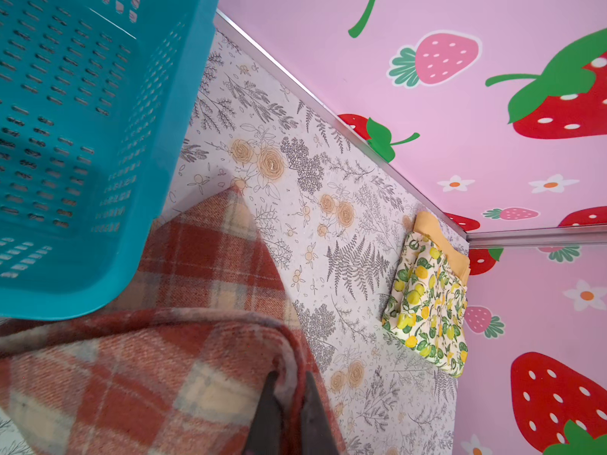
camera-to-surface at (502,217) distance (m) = 0.629
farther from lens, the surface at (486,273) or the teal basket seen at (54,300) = surface at (486,273)
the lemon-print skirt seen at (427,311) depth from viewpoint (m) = 0.448
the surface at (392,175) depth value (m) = 0.506
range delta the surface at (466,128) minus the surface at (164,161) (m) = 0.252
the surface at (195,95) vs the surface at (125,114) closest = surface at (195,95)
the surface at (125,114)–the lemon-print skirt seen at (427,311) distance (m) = 0.495
